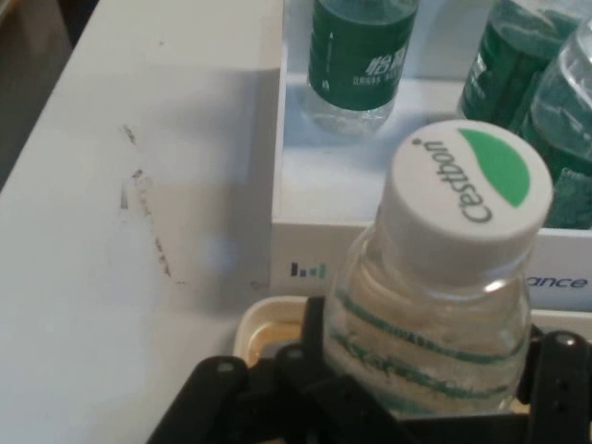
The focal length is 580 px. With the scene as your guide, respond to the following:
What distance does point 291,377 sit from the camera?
12.3cm

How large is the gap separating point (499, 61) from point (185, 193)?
7.76 inches

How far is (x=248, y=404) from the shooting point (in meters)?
0.13

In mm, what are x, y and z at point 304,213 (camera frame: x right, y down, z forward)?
(5, -5, 354)

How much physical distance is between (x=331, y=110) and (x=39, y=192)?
0.19 meters

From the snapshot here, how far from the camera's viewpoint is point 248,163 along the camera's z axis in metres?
0.38

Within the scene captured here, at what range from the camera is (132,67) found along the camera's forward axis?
1.394 ft

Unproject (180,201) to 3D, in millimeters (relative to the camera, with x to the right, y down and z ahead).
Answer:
(-70, -12, 355)

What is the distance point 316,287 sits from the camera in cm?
29.5

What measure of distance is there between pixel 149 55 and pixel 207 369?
354 mm

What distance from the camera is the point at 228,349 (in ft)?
0.98

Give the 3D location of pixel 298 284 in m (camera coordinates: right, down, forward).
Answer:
(0.001, 0.032, 0.294)

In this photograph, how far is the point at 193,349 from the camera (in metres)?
0.30

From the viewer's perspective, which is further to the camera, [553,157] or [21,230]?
[21,230]

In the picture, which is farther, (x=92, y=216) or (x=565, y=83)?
(x=92, y=216)

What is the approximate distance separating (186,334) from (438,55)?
26.6cm

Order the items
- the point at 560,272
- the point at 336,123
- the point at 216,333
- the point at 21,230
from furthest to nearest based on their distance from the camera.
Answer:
the point at 336,123 → the point at 21,230 → the point at 216,333 → the point at 560,272

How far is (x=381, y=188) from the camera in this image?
368 millimetres

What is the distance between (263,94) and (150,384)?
22.0 centimetres

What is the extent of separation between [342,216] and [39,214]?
0.18 m

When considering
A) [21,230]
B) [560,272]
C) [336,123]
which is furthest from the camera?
[336,123]

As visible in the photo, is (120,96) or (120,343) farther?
(120,96)

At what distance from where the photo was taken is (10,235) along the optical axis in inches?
13.17
